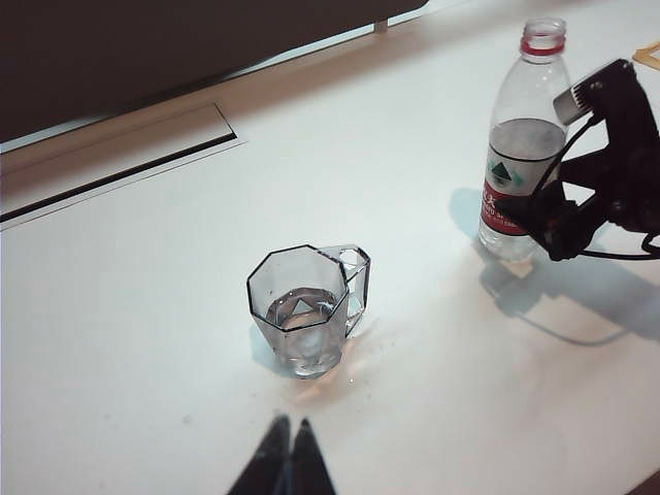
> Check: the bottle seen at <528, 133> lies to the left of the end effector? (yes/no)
no
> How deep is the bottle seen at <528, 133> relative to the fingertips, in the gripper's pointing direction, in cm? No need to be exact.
32
